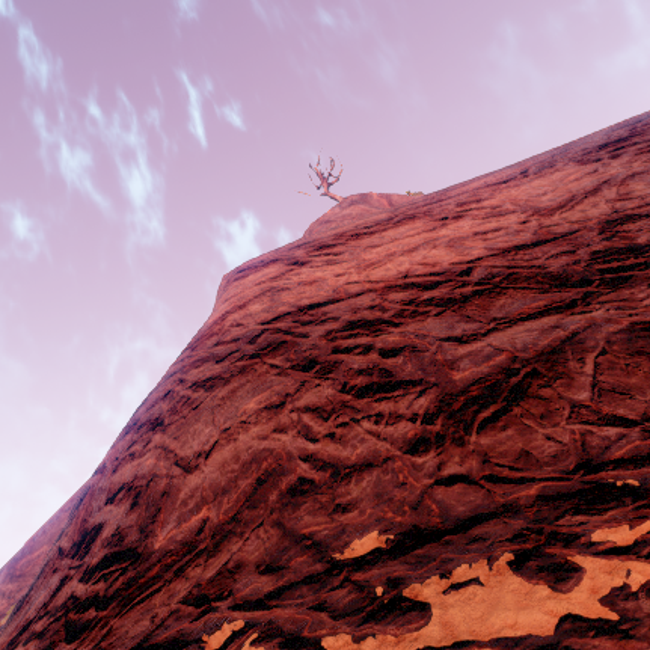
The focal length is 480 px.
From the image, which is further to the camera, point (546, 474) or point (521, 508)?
point (546, 474)

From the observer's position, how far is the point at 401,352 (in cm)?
490

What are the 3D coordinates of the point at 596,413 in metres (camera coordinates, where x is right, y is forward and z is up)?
(1.83, 3.12, -0.61)

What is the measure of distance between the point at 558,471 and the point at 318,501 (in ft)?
5.76

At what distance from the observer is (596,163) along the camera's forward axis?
8.88m

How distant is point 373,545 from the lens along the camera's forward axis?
288 centimetres

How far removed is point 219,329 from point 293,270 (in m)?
2.10

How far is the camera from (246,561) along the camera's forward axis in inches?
135

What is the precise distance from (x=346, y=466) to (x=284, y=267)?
6500 mm

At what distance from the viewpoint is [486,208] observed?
9022mm

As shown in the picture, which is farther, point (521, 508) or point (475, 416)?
point (475, 416)

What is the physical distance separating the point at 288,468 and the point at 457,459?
5.07 ft

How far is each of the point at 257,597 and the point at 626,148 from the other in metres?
9.79

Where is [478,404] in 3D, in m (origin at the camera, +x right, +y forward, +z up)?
(1.22, 3.72, -0.64)

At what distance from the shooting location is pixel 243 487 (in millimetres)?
4267

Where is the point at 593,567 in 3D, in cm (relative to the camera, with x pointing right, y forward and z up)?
(112, 190, -102)

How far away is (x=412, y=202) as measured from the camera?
12431 mm

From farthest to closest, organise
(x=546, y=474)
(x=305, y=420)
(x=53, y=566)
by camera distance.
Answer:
1. (x=53, y=566)
2. (x=305, y=420)
3. (x=546, y=474)

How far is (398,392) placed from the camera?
431cm

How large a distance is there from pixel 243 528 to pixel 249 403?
1585 millimetres

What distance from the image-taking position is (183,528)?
4236 mm

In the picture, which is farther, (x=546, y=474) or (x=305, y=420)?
(x=305, y=420)

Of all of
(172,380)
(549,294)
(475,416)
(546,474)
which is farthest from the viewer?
(172,380)
